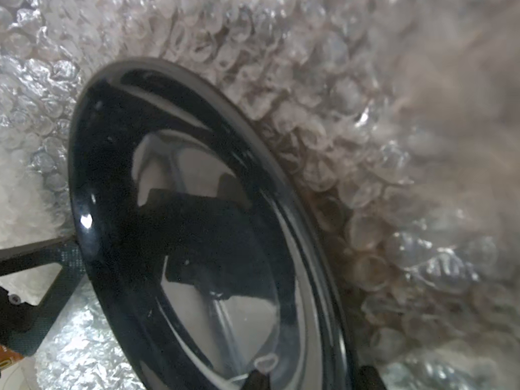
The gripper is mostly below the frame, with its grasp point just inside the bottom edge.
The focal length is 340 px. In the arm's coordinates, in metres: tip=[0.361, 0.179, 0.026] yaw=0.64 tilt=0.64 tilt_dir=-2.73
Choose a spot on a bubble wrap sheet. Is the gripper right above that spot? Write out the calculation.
Bubble wrap sheet: at (509, 73)
Where the gripper would land: (315, 383)
Gap right in the picture ≈ 0.034 m
Gap up in the picture ≈ 0.078 m
Picture right, in the arm's axes = (cos(yaw), sin(yaw)) = (cos(0.64), sin(0.64)) = (0.802, 0.597)
Picture up, in the arm's axes = (-sin(yaw), cos(yaw)) = (-0.597, 0.802)
Move = gap right × picture right + gap up × picture up = 0.034 × (0.802, 0.597) + 0.078 × (-0.597, 0.802) = (-0.019, 0.083) m
New position = tip + move = (0.361, 0.179) + (-0.019, 0.083) = (0.342, 0.262) m
Distance to move = √((-0.019)² + 0.083²) = 0.085 m
Lined up (within 0.02 m)? 0.085 ≥ 0.02, so no
